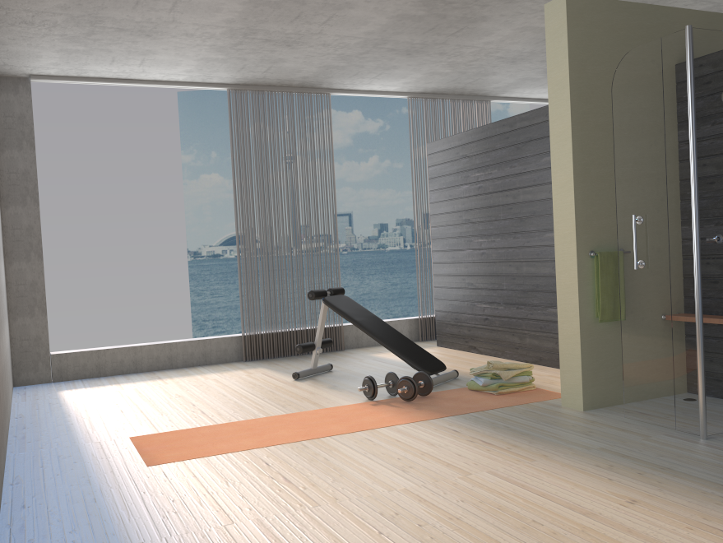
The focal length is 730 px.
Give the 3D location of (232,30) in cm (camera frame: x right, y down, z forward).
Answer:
(-98, -182, 555)

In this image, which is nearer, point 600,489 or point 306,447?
point 600,489

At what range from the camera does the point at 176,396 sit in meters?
5.67

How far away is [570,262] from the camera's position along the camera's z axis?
4468mm

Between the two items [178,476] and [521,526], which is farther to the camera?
[178,476]

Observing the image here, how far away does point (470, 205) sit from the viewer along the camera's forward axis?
7.01m

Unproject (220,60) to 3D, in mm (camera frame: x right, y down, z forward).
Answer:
(-1227, -1829, 6348)

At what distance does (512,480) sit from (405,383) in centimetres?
177

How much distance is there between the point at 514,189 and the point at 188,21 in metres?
3.01

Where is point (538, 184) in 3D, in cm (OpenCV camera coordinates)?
(147, -72, 607)

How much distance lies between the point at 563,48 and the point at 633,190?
102 centimetres

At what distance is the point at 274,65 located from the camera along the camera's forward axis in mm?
6608

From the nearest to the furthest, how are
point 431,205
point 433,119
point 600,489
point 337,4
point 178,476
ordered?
point 600,489 → point 178,476 → point 337,4 → point 431,205 → point 433,119

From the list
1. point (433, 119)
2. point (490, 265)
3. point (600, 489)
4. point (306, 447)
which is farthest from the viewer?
point (433, 119)

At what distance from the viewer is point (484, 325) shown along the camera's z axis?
272 inches

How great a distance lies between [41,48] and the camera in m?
5.71

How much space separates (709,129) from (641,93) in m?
0.42

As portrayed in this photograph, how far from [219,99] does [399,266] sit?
41.4ft

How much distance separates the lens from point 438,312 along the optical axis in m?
7.66

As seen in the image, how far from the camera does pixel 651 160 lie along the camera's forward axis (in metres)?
3.89

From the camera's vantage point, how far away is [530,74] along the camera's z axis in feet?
24.6

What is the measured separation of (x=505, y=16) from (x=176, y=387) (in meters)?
3.94

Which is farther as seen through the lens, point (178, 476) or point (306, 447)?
point (306, 447)
